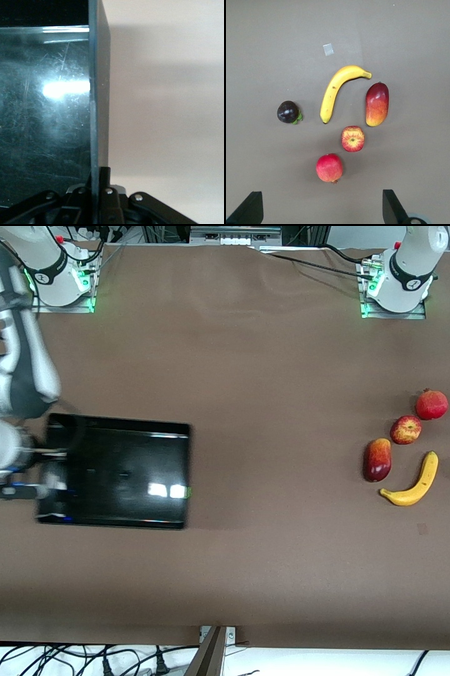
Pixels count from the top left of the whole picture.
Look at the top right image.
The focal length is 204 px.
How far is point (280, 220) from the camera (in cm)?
65.3
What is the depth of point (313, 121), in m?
0.604
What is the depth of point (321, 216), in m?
0.650
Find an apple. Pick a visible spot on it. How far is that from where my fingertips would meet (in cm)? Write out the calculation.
Where the fingertips would meet: pixel (323, 195), depth: about 16.4 cm
Apple: pixel (352, 139), depth: about 55.4 cm
Ahead = object depth - fingertip depth = 55.4 - 16.4 = 39.0 cm
Right of the fingertips: about 5.4 cm
Down from the fingertips: about -0.5 cm
Distance = sqrt(ahead^2 + right^2 + down^2) = sqrt(39.0^2 + 5.4^2 + (-0.5)^2) = 39.4 cm
